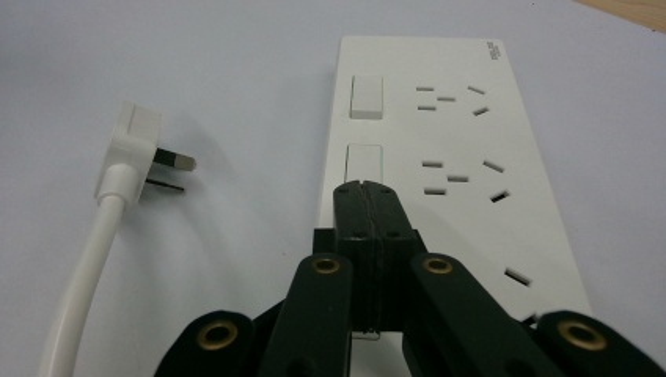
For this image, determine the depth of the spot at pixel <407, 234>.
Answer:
2.9 inches
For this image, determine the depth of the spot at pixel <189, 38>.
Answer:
9.1 inches
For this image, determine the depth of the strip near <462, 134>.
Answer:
5.5 inches
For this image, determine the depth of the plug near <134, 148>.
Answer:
5.1 inches
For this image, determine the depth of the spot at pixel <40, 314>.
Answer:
5.1 inches
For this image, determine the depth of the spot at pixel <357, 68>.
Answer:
6.5 inches
